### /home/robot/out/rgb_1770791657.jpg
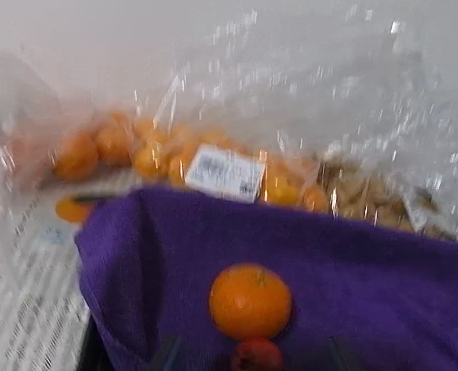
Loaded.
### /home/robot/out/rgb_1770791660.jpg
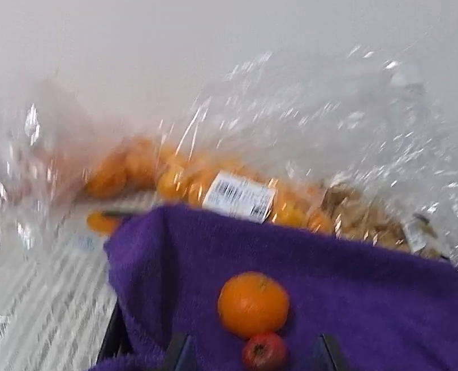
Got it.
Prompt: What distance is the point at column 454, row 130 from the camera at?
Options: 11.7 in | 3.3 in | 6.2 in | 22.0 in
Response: 11.7 in

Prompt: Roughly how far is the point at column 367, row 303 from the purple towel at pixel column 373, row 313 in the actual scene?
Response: 0.4 in

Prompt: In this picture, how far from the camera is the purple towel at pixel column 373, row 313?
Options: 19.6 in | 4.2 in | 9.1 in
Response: 9.1 in

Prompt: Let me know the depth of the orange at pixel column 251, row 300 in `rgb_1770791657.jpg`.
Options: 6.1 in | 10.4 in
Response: 6.1 in

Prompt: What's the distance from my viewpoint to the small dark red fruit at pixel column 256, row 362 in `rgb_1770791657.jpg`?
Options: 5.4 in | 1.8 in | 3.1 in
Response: 5.4 in

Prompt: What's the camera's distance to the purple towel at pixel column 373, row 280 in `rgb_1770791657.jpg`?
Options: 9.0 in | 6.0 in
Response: 9.0 in

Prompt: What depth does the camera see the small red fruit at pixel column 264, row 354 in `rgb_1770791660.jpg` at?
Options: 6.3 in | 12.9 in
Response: 6.3 in

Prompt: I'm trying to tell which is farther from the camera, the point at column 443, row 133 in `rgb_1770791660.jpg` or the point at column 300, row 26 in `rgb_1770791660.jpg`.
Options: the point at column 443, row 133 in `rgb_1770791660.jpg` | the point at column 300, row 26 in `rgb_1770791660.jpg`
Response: the point at column 300, row 26 in `rgb_1770791660.jpg`

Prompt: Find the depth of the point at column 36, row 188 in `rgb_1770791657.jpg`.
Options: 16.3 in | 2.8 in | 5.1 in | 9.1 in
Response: 9.1 in

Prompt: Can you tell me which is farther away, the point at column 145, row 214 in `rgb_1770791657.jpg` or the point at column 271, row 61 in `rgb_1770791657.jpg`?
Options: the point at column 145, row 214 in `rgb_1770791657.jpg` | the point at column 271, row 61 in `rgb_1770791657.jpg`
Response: the point at column 271, row 61 in `rgb_1770791657.jpg`

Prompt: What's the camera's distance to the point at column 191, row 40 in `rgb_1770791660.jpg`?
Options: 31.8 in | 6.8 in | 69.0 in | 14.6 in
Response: 14.6 in

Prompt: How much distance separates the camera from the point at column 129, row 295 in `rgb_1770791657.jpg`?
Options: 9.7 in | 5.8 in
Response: 5.8 in

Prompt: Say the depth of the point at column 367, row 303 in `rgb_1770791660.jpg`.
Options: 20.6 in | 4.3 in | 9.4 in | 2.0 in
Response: 9.4 in

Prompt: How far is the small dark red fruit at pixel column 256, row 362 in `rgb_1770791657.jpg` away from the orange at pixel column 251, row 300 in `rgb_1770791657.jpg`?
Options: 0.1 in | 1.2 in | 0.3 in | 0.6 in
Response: 1.2 in

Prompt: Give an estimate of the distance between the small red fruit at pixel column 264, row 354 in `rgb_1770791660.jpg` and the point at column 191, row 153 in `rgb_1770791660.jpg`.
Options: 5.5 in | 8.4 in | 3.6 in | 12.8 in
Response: 8.4 in

